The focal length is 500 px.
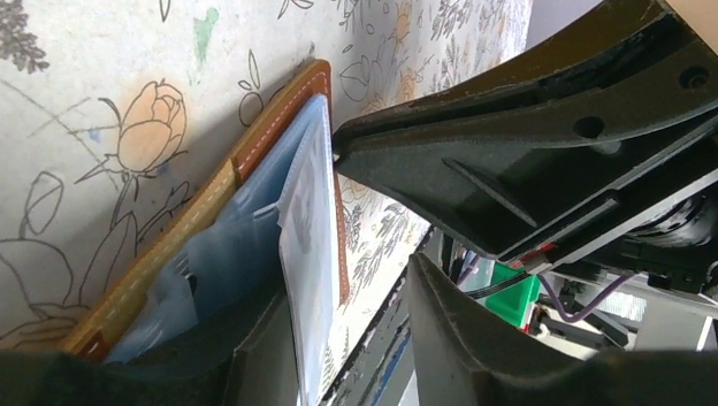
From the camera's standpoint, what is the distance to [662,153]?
0.518 ft

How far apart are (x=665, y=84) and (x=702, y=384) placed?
14.7 cm

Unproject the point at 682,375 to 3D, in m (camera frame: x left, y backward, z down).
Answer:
(-0.021, -0.032, 0.011)

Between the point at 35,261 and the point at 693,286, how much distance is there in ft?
0.985

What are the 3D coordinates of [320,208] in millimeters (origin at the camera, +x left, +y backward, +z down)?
(11, -145, 2)

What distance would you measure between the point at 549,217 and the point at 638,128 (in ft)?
0.147

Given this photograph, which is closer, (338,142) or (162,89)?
(162,89)

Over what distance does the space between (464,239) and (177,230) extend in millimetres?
116

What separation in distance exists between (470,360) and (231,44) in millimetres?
85

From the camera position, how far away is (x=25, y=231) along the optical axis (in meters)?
0.078

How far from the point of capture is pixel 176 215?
109 millimetres

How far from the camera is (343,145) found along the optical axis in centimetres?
16.3

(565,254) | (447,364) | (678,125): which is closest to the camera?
(447,364)

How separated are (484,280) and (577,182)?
1.477 feet

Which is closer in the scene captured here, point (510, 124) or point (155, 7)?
point (155, 7)

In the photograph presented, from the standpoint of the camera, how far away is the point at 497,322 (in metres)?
0.090

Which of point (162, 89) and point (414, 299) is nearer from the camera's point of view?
point (162, 89)

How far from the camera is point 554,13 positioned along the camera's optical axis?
652 mm

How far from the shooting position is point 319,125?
0.138 meters

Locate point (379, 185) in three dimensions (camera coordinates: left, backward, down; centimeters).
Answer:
(-0.7, -16.9, -0.6)

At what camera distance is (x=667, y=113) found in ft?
0.483

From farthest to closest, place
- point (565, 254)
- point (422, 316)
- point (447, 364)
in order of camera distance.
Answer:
point (565, 254)
point (422, 316)
point (447, 364)

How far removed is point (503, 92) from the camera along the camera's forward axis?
0.549ft
